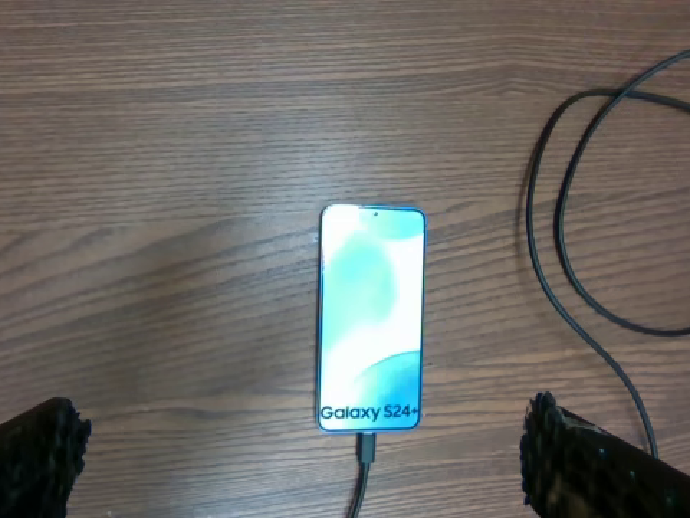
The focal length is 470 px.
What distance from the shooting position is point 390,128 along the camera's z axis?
0.342m

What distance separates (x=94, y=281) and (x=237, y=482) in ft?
0.555

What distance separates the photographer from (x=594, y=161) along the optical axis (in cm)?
38.1

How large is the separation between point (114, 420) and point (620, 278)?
0.393 m

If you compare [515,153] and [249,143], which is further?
[515,153]

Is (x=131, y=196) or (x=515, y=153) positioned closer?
(x=131, y=196)

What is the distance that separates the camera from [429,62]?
1.145 ft

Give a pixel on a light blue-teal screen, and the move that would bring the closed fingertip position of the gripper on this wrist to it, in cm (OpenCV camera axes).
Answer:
[373, 317], offset (2.7, 0.7, 23.7)

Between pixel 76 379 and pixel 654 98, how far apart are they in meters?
0.482

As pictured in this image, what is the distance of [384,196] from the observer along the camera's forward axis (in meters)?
0.341

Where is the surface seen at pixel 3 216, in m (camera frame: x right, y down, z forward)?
(-0.221, -0.027, 0.284)

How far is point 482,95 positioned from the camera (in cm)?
35.9

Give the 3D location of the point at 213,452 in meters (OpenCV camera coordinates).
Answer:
(-0.091, 0.133, 0.315)

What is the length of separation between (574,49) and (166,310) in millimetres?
365

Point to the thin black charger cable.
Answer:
(367, 459)

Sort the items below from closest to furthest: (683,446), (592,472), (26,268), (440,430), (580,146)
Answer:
(592,472) → (26,268) → (440,430) → (580,146) → (683,446)

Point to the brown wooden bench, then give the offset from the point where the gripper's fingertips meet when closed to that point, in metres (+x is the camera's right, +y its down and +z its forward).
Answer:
(63,171), offset (-0.176, -0.091, 0.197)

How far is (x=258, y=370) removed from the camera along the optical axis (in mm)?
321

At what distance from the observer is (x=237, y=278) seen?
31.8cm

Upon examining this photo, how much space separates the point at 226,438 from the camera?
1.039 feet
